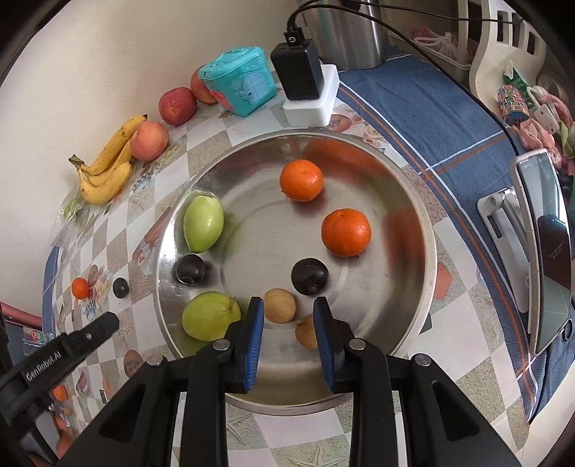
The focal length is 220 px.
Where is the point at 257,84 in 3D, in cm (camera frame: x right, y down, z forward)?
(-3.8, -21.4, 23.2)

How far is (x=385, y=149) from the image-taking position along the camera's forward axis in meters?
0.185

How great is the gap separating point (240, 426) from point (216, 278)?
0.455 ft

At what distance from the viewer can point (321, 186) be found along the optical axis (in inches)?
6.85

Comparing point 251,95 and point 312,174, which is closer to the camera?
point 312,174

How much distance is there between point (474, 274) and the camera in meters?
0.126

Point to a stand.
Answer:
(546,251)

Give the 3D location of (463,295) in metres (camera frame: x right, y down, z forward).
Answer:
(0.135, 0.037, 0.125)

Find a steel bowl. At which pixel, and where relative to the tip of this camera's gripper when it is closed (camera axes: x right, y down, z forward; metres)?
[406, 287], offset (0.079, -0.009, 0.002)

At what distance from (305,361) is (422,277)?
0.101m

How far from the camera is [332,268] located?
16.7 centimetres

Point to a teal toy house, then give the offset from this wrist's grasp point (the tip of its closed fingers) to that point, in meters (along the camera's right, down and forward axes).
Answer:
[238,81], offset (-0.060, -0.241, 0.082)

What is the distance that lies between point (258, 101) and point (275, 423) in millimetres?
363

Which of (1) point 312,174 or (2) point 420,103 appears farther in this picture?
(2) point 420,103

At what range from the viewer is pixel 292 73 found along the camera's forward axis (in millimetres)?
167

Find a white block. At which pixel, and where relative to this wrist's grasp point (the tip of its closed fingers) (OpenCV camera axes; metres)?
(309,112), offset (0.024, -0.180, 0.075)

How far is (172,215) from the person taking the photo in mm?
196

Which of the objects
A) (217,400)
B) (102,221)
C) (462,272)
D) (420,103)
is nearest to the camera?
(217,400)

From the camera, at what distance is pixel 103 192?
0.985 feet

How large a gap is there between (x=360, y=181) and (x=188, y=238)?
0.156 meters

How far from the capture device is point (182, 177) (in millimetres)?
256
